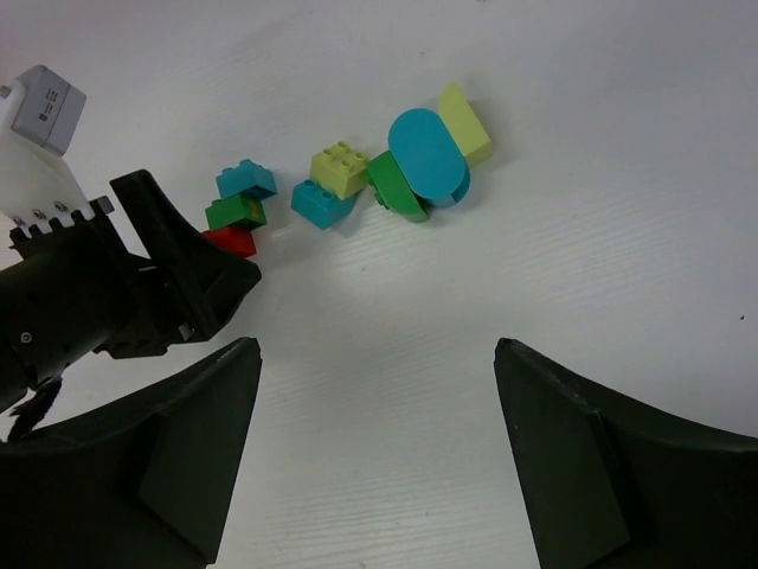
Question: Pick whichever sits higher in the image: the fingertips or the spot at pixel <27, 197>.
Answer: the spot at pixel <27, 197>

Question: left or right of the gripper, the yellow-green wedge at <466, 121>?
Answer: right

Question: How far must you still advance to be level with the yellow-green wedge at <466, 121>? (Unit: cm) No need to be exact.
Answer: 18

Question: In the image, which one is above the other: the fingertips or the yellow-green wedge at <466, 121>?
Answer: the yellow-green wedge at <466, 121>

